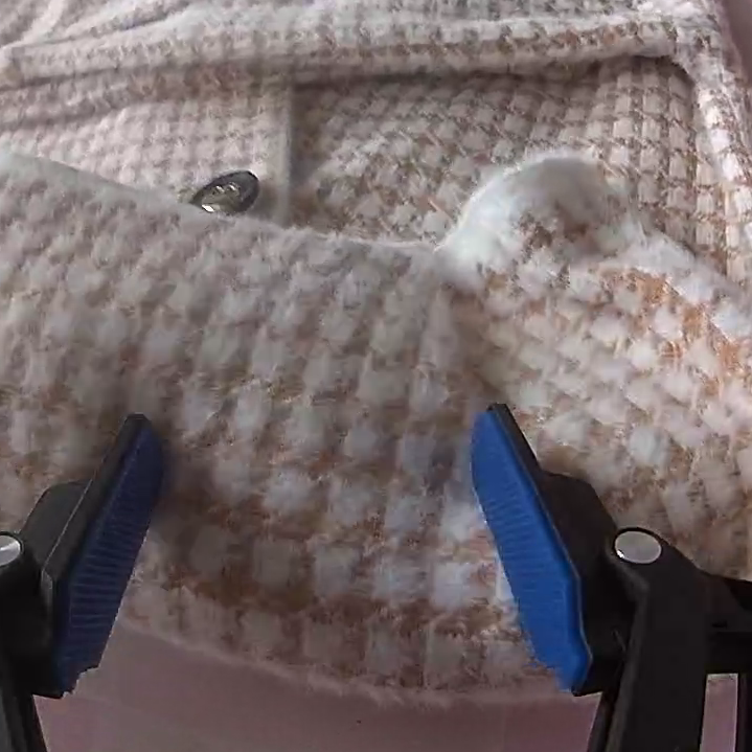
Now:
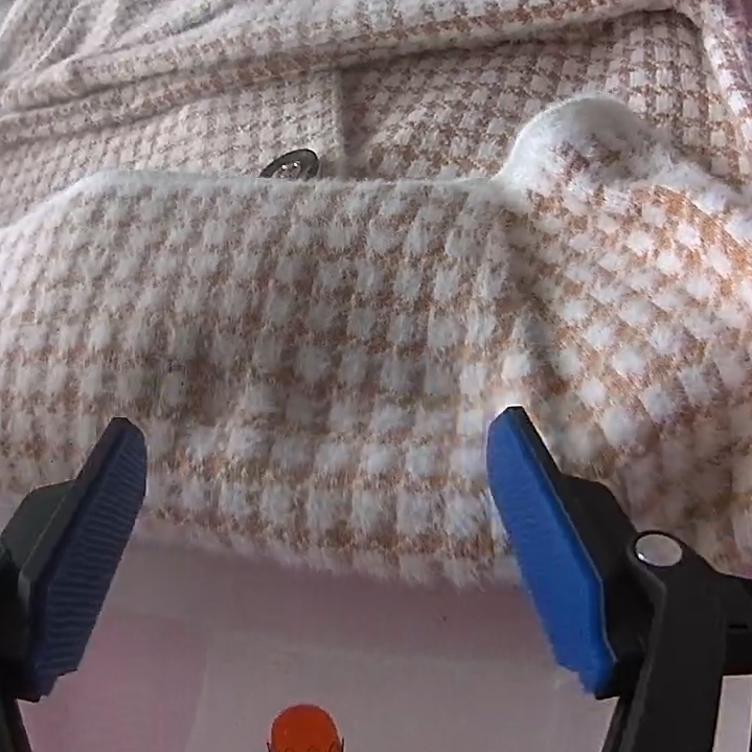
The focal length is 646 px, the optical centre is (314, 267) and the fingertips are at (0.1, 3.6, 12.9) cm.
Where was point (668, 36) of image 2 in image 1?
[659, 85]
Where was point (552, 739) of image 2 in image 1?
out of view
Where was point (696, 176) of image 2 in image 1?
[676, 254]
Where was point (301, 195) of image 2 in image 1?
[218, 228]
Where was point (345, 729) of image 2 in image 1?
out of view
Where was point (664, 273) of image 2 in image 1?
[637, 366]
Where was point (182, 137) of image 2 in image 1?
[117, 143]
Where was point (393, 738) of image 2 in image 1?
out of view
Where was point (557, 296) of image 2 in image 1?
[512, 380]
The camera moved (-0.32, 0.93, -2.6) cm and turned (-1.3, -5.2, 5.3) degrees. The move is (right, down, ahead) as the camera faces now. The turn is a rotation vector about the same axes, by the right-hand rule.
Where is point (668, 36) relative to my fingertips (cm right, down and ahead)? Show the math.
Same point in image 1: (659, 85)
Lens distortion: too large to triangulate
Depth ~ 22.0 cm
Right of the camera ~ 14.3 cm
Down from the camera ~ -9.3 cm
From the fingertips = (right, down, depth) - fingertips = (14.3, -9.3, 22.0) - (0.1, 3.6, 12.9) = (14.2, -12.9, 9.1) cm
If I closed now, would that point be between the fingertips? no
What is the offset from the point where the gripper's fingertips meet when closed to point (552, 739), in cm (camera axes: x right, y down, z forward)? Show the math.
Same point in image 1: out of view, so can't triangulate
Depth ~ 12.2 cm
Right of the camera ~ 6.0 cm
Down from the camera ~ 11.9 cm
From the fingertips = (right, down, depth) - fingertips = (6.0, 11.9, 12.2) - (0.1, 3.6, 12.9) = (5.9, 8.3, -0.7) cm
If I closed now, would that point be between the fingertips? no
